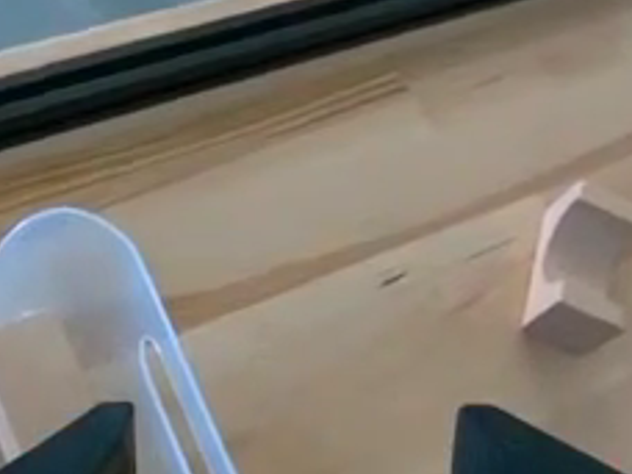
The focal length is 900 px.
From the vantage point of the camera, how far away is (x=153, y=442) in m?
0.31

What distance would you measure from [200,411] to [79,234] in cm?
6.3

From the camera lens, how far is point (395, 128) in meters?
0.41

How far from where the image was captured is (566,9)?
47.9 cm

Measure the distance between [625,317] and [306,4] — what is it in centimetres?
19.6

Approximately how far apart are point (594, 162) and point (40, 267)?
0.896 feet

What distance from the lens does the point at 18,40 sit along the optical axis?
144.0 centimetres

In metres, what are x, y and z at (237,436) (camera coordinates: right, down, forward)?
(-0.029, 0.072, 0.321)

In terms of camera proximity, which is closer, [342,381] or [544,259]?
[342,381]

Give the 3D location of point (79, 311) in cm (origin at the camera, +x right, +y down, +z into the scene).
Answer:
(-8.3, 2.6, 30.8)

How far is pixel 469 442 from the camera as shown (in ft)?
0.33

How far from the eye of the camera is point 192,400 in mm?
249

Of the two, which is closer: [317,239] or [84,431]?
[84,431]

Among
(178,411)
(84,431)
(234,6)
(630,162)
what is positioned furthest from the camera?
(630,162)

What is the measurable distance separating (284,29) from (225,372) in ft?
0.53

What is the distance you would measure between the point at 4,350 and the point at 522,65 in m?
0.29

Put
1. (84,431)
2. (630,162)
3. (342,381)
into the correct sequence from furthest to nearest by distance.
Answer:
(630,162) > (342,381) > (84,431)

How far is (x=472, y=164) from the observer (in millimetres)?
413

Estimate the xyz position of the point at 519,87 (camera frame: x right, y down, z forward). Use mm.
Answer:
(95, -70, 444)

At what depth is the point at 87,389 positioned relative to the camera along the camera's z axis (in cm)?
28.0

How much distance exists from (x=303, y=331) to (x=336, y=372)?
0.02 m

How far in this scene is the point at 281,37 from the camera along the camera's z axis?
1.314ft
